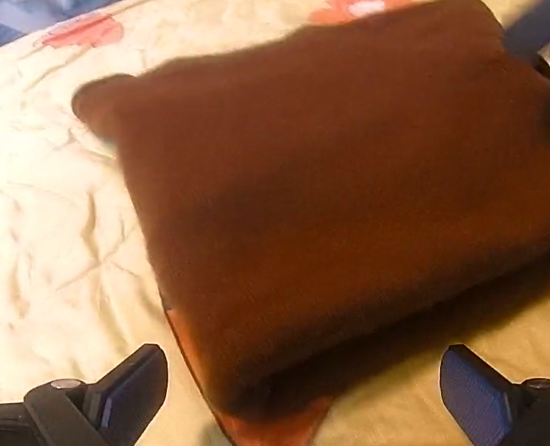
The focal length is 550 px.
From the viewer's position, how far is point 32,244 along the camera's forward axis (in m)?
0.294

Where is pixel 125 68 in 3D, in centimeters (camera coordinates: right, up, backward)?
(-14.1, 14.4, -48.9)

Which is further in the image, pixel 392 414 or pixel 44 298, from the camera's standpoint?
pixel 44 298

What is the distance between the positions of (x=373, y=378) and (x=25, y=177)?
29.3cm

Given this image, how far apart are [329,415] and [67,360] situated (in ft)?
0.390

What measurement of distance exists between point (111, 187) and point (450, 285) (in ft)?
0.707

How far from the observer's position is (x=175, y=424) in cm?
17.9

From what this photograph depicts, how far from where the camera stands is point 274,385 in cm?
17.9

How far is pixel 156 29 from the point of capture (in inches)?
22.11

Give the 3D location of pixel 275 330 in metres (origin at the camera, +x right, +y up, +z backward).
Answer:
(0.000, -0.033, -0.166)

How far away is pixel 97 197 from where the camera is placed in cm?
31.6

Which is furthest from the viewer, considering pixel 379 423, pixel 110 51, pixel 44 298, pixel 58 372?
pixel 110 51

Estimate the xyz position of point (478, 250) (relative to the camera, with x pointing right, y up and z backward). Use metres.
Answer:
(0.068, -0.009, -0.176)

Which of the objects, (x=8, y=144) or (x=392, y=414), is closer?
(x=392, y=414)

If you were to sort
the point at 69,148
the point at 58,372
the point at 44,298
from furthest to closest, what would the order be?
1. the point at 69,148
2. the point at 44,298
3. the point at 58,372

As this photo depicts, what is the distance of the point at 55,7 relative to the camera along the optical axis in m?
1.811

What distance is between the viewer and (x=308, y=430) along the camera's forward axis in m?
0.166

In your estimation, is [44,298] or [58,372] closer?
[58,372]

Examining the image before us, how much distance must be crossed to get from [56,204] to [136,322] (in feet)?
0.429

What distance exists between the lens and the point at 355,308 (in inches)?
6.62

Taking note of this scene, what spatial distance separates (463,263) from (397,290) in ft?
0.083

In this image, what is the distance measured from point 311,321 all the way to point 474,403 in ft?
0.223

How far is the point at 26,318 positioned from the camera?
0.248 meters
